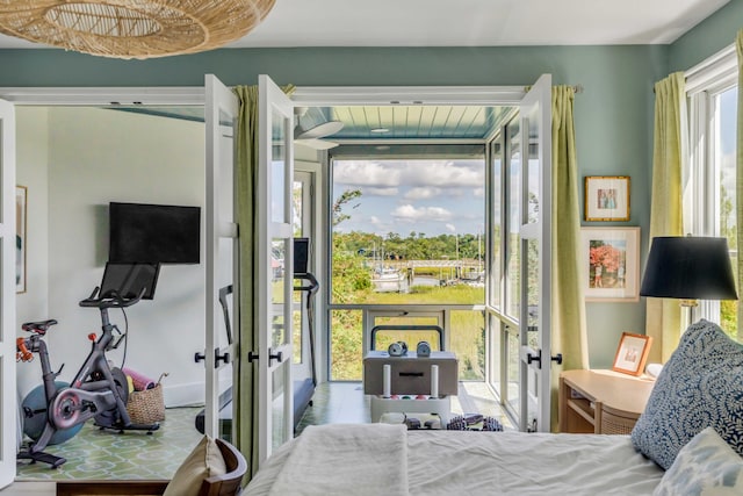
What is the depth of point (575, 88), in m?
3.00
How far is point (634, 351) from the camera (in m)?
2.81
